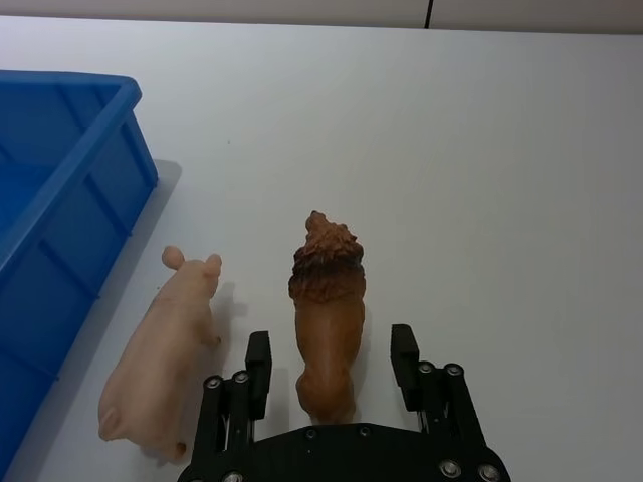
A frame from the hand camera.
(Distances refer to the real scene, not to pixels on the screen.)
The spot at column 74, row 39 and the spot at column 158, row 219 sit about 32 cm from each other.
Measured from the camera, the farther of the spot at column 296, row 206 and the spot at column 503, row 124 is the spot at column 503, row 124.
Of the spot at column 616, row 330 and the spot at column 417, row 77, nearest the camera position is the spot at column 616, row 330.
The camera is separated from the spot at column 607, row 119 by 32 cm.
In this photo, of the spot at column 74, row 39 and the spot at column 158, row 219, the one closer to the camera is the spot at column 158, row 219.
